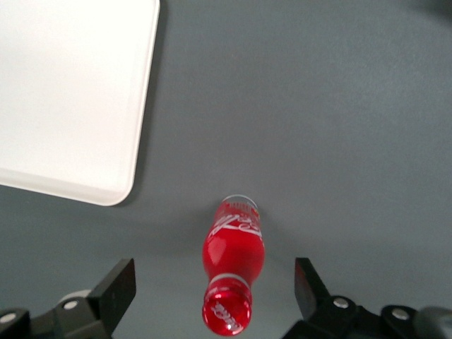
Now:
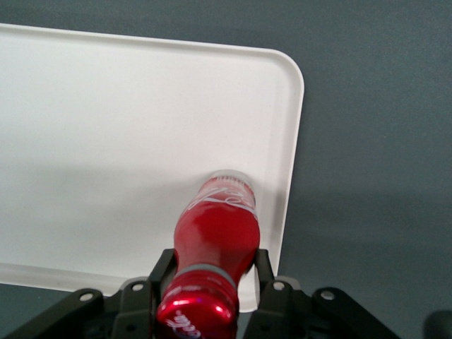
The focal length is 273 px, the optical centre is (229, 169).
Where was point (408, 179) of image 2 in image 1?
[253, 98]
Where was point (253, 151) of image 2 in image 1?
[120, 61]
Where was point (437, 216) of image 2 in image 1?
[279, 134]
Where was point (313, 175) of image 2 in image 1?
[171, 87]
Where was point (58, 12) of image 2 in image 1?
out of view
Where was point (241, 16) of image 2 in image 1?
out of view
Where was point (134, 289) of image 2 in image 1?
on the gripper
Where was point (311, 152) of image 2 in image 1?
[170, 66]
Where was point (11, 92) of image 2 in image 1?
out of view
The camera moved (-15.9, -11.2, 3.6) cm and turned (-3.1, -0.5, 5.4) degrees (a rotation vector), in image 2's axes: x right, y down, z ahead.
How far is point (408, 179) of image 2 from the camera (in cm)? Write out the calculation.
Match in image 1: (253, 98)
Lens distortion: small
Without the rotation = (253, 98) rotated by (3.1, 0.5, -5.4) degrees = (248, 80)
Shift in x = 248 - 408 = -160 px
Pixels from centre = 248 - 229 = 19 px
Depth = (focal length × move right - pixels from centre × move ahead) / shift = (273 × (-15.9) - 19 × 3.6) / (-160) = (-4340.7 - 68.4) / (-160) = -4409.1 / (-160) = 27.6 cm
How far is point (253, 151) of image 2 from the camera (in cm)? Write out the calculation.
Match in image 1: (120, 61)
Lens distortion: small
Without the rotation = (120, 61) rotated by (3.1, 0.5, -5.4) degrees = (110, 55)
Shift in x = 110 - 253 = -143 px
Pixels from centre = 110 - 229 = -119 px
Depth = (focal length × move right - pixels from centre × move ahead) / shift = (273 × (-15.9) - (-119) × 3.6) / (-143) = (-4340.7 - (-428.4)) / (-143) = -3912.3 / (-143) = 27.4 cm
